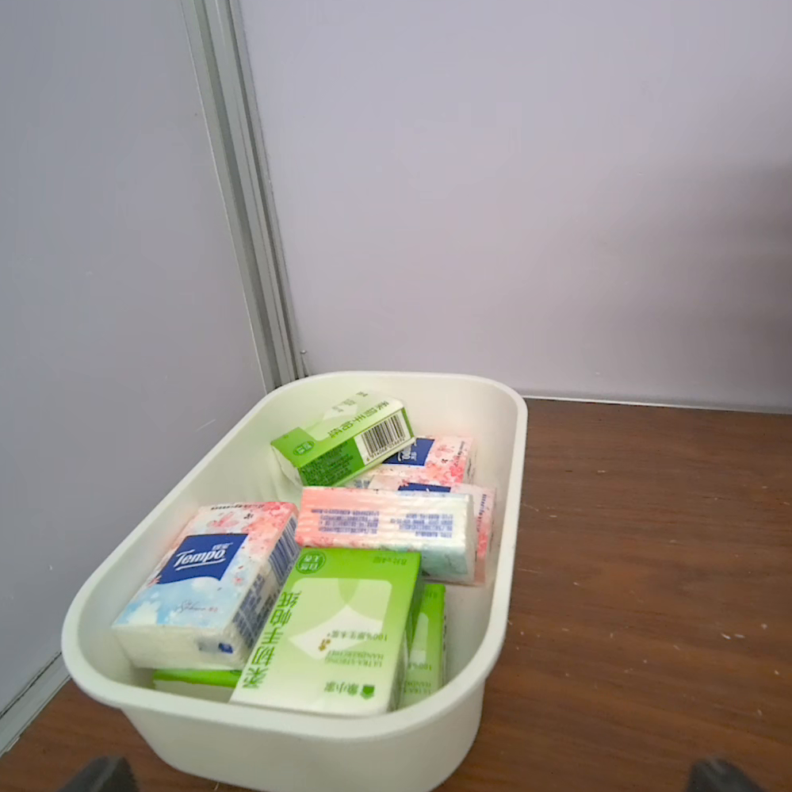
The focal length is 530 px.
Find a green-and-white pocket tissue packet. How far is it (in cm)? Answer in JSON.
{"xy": [327, 661], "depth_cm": 18.6}
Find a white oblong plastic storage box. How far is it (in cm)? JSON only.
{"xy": [353, 760], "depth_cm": 17.7}
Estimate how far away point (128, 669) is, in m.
0.219
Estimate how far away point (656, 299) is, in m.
0.437
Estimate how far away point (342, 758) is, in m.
0.177
